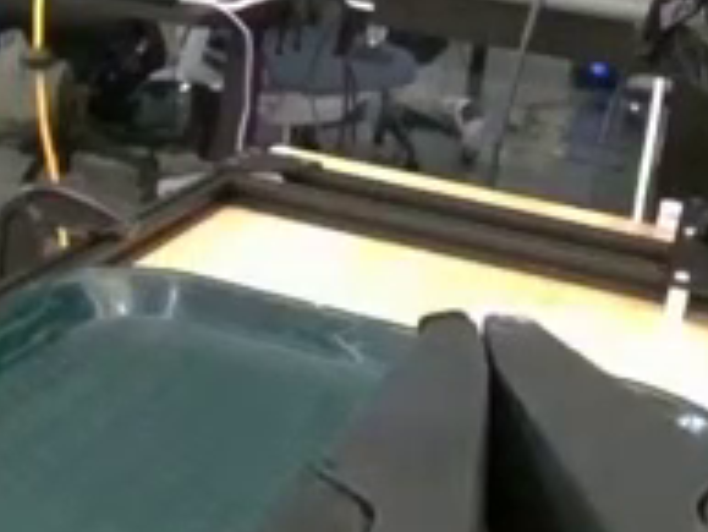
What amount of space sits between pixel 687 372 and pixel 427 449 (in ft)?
2.013

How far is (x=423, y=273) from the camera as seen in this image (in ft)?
2.482

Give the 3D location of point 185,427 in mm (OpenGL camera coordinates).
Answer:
(-74, -70, -526)

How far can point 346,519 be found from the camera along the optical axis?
0.225ft

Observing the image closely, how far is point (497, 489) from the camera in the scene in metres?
0.091

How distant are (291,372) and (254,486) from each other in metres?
0.109

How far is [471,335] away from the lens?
102 mm

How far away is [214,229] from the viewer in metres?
0.777

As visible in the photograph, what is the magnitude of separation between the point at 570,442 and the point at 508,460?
0.034 feet

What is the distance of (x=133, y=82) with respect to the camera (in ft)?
11.970

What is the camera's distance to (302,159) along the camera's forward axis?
0.927m

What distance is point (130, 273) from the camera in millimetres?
629

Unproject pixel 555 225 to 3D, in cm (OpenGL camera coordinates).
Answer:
(14.2, 3.0, -84.4)

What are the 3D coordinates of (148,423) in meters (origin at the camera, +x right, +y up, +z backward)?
(-0.090, -0.068, -0.525)

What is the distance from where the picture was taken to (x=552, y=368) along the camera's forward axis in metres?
0.093
